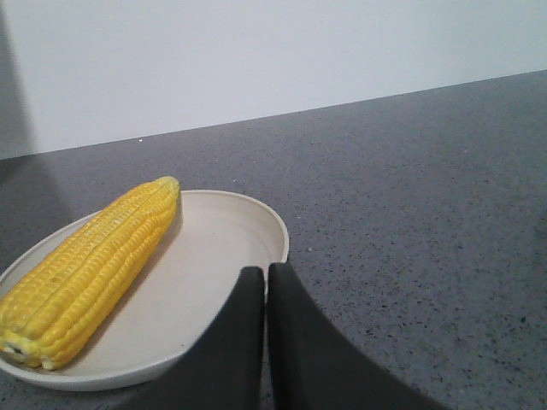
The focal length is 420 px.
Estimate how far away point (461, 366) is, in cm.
19.0
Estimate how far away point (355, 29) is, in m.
0.608
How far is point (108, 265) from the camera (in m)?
0.256
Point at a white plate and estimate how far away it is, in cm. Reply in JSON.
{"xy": [231, 232], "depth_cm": 30.7}
